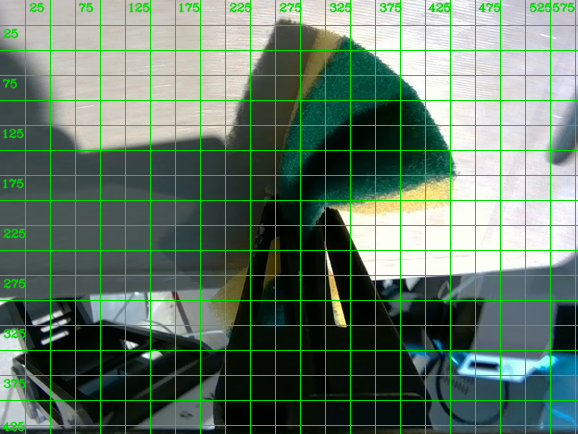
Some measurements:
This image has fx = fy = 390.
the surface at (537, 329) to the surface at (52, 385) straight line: 59.3 centimeters.
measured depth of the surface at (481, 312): 49.4 centimeters.
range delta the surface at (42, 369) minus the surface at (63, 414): 8.9 centimeters.
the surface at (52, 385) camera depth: 48.1 centimeters.
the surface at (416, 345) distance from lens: 51.5 centimeters.
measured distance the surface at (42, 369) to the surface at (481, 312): 60.8 centimeters.
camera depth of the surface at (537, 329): 45.0 centimeters.
